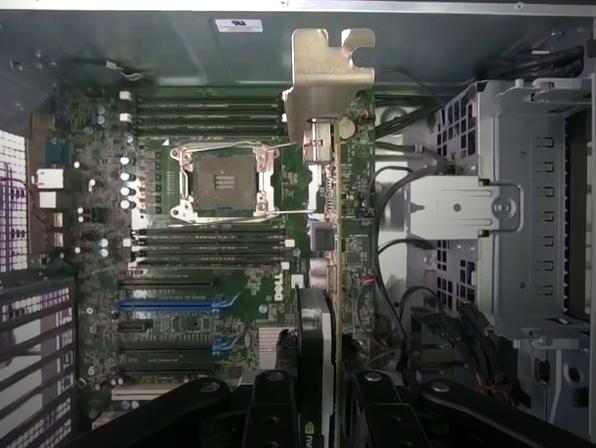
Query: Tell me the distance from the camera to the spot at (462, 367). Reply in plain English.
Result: That's 29.8 cm.
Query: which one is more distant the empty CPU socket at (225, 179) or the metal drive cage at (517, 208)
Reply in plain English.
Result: The empty CPU socket is deeper.
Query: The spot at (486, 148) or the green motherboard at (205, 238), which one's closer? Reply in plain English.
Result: The spot at (486, 148) is nearer the lens.
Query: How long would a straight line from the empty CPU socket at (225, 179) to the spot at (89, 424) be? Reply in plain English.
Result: I'd say 26.9 cm.
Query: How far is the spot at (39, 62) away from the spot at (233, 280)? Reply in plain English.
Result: Somewhere around 23.7 cm.
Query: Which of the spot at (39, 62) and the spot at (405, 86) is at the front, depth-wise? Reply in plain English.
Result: The spot at (39, 62) is in front.
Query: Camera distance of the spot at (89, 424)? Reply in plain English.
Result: I'd say 36.4 cm.
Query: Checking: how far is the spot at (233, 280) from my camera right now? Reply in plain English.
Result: Roughly 36.6 cm.
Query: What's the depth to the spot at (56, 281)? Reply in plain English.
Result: That's 33.9 cm.
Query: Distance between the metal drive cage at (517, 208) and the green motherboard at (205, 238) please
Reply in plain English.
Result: Looks like 26.6 cm.
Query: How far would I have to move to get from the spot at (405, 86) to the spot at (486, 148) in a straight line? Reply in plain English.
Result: roughly 11.1 cm
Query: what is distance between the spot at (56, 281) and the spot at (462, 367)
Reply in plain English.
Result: About 35.2 cm.
